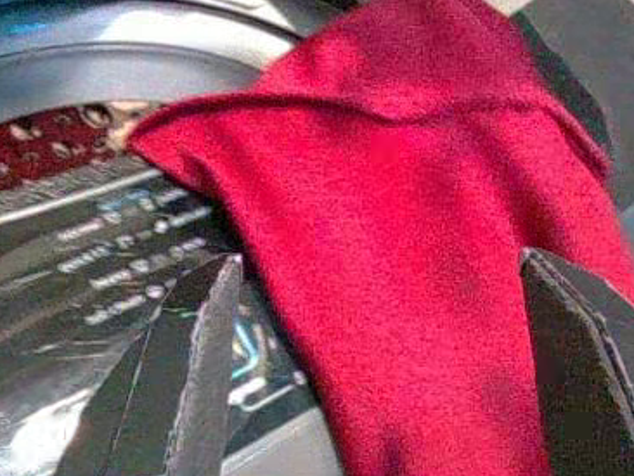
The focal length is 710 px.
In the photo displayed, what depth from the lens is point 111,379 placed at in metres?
0.083

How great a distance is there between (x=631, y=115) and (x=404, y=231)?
128mm

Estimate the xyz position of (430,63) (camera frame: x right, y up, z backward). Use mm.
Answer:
(37, 57, -229)

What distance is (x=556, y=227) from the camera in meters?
0.204

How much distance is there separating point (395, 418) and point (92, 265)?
8.4 centimetres

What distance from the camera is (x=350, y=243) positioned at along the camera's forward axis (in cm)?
19.3

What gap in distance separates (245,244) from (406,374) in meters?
0.053

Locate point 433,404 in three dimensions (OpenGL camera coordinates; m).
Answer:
(0.029, -0.041, -0.178)

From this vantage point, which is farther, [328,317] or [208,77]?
[208,77]

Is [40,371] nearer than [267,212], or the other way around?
[40,371]

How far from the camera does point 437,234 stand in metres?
0.201

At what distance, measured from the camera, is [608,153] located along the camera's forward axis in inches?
10.10

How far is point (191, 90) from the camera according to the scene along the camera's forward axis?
0.535m

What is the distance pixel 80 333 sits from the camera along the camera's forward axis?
0.166m

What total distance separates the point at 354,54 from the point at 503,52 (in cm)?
4.9

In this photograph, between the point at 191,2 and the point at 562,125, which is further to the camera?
the point at 191,2

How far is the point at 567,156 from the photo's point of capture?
216 millimetres

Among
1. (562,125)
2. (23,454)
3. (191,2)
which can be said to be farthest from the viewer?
(191,2)

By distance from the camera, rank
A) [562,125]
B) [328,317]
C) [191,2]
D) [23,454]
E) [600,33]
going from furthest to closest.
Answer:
1. [191,2]
2. [600,33]
3. [562,125]
4. [328,317]
5. [23,454]

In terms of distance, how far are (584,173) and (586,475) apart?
0.148m

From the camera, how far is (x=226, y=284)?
0.105 metres

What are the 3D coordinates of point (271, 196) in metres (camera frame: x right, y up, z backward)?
(-0.013, 0.012, -0.192)

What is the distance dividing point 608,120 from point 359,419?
163 millimetres
